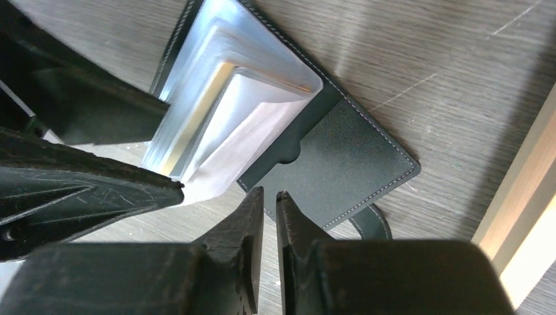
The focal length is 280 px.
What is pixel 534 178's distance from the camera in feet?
0.41

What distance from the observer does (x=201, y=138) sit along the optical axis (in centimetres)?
13.4

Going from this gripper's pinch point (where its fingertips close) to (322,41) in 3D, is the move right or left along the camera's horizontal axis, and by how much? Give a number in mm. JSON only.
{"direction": "right", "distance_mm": 28}

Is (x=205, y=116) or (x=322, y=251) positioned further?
(x=205, y=116)

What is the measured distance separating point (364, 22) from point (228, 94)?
7.5 cm

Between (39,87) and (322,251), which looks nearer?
(322,251)

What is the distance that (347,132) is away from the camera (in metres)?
0.17

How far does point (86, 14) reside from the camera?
196mm

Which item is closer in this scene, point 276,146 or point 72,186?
point 72,186

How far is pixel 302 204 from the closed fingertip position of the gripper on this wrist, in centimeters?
6.0

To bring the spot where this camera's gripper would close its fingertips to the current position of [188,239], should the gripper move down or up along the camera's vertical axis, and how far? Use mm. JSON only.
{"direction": "down", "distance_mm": 59}

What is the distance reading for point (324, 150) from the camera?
17.7cm

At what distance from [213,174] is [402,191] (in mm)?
112

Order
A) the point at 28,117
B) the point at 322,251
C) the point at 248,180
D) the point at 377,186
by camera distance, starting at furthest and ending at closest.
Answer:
1. the point at 248,180
2. the point at 377,186
3. the point at 28,117
4. the point at 322,251

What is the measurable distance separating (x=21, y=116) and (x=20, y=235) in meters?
0.06

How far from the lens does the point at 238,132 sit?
132 mm

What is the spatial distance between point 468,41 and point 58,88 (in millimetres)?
189

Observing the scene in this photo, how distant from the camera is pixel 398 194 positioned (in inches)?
6.77

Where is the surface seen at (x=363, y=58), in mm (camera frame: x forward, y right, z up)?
(144, 45, 52)

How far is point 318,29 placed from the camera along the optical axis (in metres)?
0.14

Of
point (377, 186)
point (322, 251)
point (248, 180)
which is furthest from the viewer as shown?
point (248, 180)

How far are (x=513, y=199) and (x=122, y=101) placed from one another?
0.645 feet

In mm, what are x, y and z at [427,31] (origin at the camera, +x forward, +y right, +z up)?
(128, 70, 59)

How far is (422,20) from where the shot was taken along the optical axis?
127mm

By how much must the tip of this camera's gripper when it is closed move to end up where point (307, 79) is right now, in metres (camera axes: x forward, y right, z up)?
(0.001, 0.020, 0.061)

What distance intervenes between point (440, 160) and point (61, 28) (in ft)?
0.90

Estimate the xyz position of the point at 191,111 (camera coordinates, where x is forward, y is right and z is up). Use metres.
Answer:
(0.132, -0.039, 0.023)
